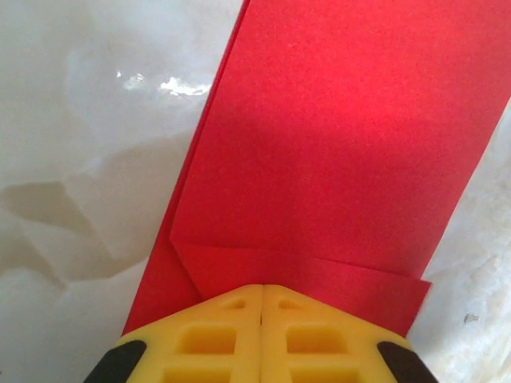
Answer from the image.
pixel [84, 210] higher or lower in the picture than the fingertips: higher
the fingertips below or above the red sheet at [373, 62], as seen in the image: below
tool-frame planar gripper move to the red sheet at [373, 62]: 27 mm right and 56 mm up
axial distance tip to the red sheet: 22 mm
